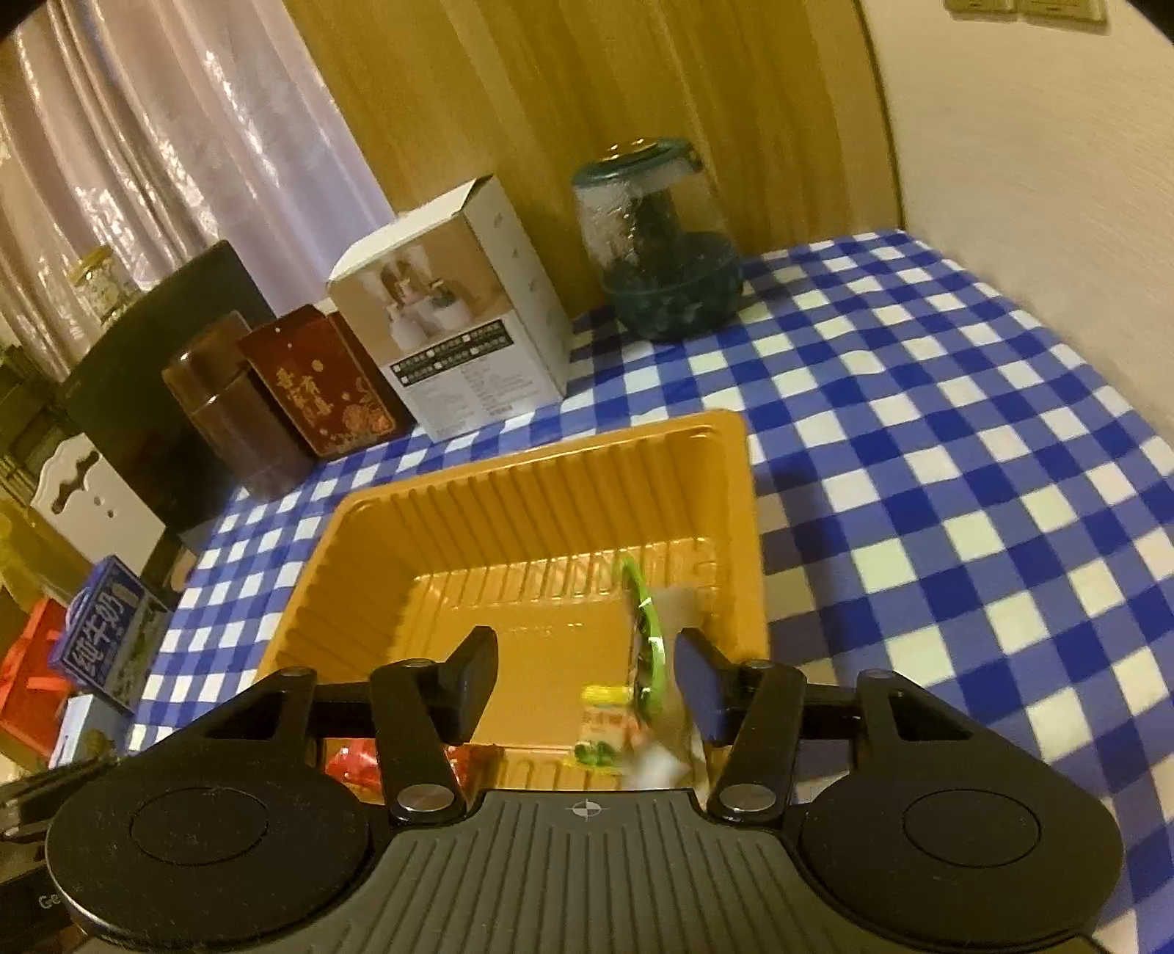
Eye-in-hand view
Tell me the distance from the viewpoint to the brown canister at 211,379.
17.7 in
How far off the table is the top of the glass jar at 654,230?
6.3 in
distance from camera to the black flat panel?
28.9 in
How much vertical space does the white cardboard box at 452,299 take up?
7.0 in
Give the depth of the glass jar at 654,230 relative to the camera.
15.0 in
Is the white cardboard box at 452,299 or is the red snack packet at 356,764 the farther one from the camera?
The white cardboard box
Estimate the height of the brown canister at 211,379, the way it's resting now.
7.1 in
